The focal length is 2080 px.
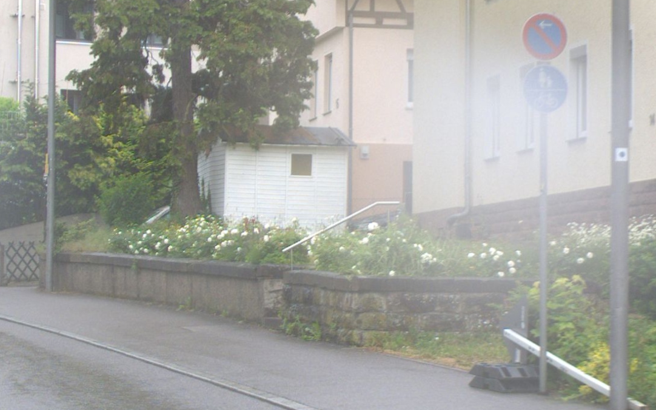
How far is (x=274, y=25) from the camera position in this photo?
39.7m

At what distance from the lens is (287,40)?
39.8 m

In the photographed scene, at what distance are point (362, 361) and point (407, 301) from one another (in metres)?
1.20

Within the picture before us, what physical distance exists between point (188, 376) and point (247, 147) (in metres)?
18.4

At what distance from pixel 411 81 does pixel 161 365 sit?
86.6ft

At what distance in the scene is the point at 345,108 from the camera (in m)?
50.7

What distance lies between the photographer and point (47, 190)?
166 feet

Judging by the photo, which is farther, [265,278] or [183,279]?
[183,279]

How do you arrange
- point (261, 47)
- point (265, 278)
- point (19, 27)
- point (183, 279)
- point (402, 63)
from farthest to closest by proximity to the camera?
point (19, 27) > point (402, 63) > point (261, 47) > point (183, 279) > point (265, 278)

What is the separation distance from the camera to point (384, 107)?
161ft

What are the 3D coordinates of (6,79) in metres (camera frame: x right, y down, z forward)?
(-9.93, -3.83, 63.97)

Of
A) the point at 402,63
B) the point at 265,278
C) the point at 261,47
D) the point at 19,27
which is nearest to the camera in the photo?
the point at 265,278

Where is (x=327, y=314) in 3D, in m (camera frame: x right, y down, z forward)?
(-0.02, 1.37, 26.17)

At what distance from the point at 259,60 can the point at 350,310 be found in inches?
553

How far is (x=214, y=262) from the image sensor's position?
110 feet

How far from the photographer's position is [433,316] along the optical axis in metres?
24.2

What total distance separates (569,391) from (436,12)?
24.2 meters

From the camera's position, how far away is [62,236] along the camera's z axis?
4184cm

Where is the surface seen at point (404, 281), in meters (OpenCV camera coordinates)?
(0.90, 0.89, 24.53)

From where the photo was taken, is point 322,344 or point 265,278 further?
point 265,278

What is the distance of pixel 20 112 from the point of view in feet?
202

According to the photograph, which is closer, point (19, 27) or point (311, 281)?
point (311, 281)

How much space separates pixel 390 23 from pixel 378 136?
2645 millimetres
